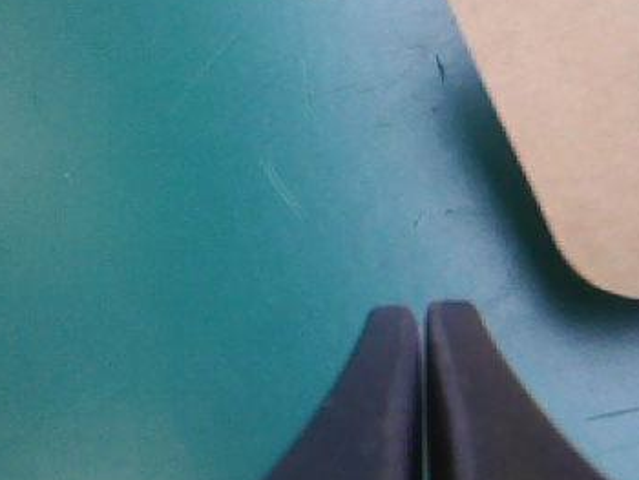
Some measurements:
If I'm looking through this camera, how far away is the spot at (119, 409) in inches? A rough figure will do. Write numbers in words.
nine inches
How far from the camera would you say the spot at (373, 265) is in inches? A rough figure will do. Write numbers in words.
nine inches
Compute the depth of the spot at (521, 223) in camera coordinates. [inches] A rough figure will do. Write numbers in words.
nine inches
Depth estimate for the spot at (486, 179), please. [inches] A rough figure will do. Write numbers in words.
nine inches
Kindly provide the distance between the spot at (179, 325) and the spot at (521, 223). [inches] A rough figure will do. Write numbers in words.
three inches
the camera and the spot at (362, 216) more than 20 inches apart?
no
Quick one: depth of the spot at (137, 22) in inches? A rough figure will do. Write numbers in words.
ten inches
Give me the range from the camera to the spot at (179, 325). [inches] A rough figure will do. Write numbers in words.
nine inches
